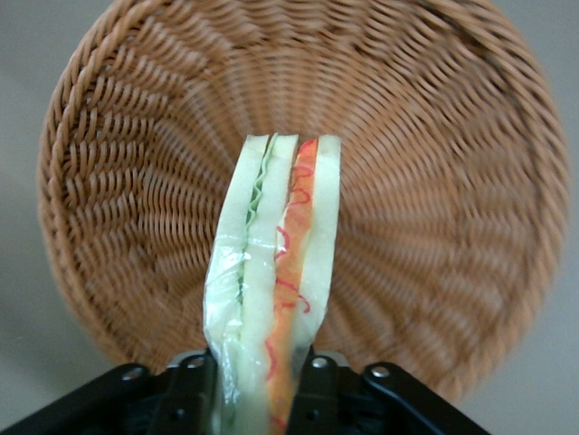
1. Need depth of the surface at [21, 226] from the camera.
approximately 268 mm
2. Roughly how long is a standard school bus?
A full-size school bus is usually around 11 to 12 metres long.
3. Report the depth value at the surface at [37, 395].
approximately 303 mm
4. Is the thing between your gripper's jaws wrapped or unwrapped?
It is wrapped in clear plastic.
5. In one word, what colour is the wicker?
Brown
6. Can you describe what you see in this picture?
My black gripper is holding a plastic-wrapped sandwich above a round woven wicker basket on a plain pale grey surface.
